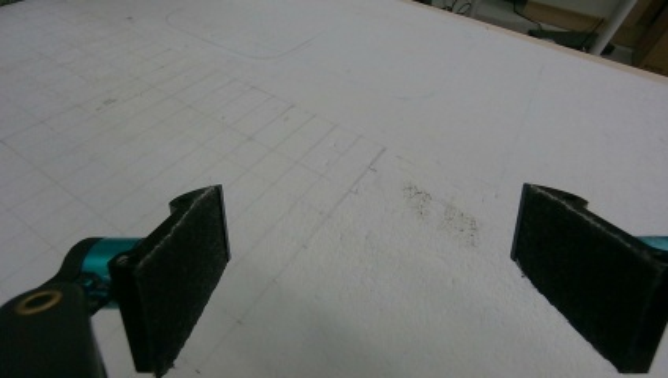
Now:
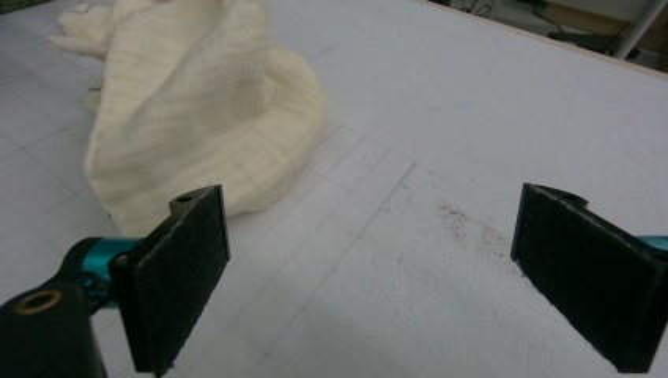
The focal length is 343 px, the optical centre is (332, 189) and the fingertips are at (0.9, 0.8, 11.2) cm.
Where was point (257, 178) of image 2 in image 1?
[232, 165]
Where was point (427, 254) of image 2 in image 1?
[393, 230]
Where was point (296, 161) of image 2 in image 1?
[270, 149]
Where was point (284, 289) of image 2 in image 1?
[257, 264]
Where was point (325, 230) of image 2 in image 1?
[296, 211]
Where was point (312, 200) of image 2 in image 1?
[285, 184]
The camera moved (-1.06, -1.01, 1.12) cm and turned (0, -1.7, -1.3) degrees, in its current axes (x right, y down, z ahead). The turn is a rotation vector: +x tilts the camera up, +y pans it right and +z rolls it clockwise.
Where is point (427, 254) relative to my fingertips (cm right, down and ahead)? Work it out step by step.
In image 1: (393, 230)
Lens distortion: small
With the camera's turn undone = (393, 230) rotated by (0, 1.7, 1.3) degrees = (403, 232)
Shift in x = 403 - 427 = -24 px
Pixels from centre = 403 - 332 = 71 px
Depth = (focal length × move right - pixels from centre × move ahead) / shift = (343 × (-1.06) - 71 × 1.12) / (-24) = (-363.58 - 79.52) / (-24) = -443.1 / (-24) = 18.5 cm
Right of the camera = (x - centre x) × depth / focal length = (427 - 332) × 18.5 / 343 = 5.1 cm
Down from the camera = (y - centre y) × depth / focal length = (254 - 189) × 18.5 / 343 = 3.5 cm
From the fingertips = (right, down, depth) - fingertips = (5.1, 3.5, 18.5) - (0.9, 0.8, 11.2) = (4.2, 2.7, 7.3) cm
Between the fingers? no
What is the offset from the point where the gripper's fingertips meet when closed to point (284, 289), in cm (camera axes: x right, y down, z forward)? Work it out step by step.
In image 1: (257, 264)
Lens distortion: small
With the camera's turn undone = (257, 264) rotated by (0, 1.7, 1.3) degrees = (266, 262)
Shift in y = 262 - 289 = -27 px
Pixels from centre = 262 - 189 = 73 px
Depth = (focal length × move down - pixels from centre × move ahead) / shift = (343 × (-1.01) - 73 × 1.12) / (-27) = (-346.43 - 81.76) / (-27) = -428.19 / (-27) = 15.9 cm
Right of the camera = (x - centre x) × depth / focal length = (284 - 332) × 15.9 / 343 = -2.2 cm
Down from the camera = (y - centre y) × depth / focal length = (289 - 189) × 15.9 / 343 = 4.6 cm
From the fingertips = (right, down, depth) - fingertips = (-2.2, 4.6, 15.9) - (0.9, 0.8, 11.2) = (-3.1, 3.8, 4.7) cm
Between the fingers? no
